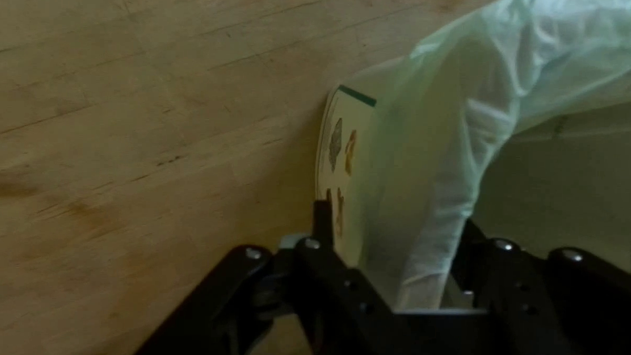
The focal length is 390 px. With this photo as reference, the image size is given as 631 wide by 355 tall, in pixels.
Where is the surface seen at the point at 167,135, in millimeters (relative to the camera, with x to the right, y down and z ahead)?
(-110, -31, 287)

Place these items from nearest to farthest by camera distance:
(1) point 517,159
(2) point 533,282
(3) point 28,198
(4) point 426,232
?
(2) point 533,282
(4) point 426,232
(1) point 517,159
(3) point 28,198

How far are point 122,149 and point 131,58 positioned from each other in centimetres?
6.6

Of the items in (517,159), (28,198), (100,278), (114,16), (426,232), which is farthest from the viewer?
(100,278)

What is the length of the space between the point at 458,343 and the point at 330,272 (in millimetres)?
35

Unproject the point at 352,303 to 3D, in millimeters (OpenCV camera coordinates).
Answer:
(9, 29, 90)

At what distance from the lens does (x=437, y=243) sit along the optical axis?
120mm

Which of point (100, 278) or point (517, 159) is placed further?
point (100, 278)

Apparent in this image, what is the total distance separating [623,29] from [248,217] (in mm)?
271

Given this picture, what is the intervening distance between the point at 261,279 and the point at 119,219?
0.763 ft

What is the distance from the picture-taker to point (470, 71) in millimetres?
107

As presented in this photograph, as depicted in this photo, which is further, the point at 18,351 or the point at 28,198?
the point at 18,351

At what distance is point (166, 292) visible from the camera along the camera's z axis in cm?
32.9

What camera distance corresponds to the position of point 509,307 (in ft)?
0.291

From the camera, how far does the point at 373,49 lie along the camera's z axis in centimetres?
30.5

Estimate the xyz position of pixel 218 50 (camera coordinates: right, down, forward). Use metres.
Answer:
(-0.069, -0.091, 0.276)

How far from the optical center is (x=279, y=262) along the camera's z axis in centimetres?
12.2

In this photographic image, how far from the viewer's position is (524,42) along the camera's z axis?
10.3cm

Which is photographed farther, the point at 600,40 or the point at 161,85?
the point at 161,85

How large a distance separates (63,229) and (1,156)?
0.214ft

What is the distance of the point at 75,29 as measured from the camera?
0.251 m

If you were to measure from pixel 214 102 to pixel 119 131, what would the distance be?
0.232 feet

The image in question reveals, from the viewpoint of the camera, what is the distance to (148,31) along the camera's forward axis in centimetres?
26.1
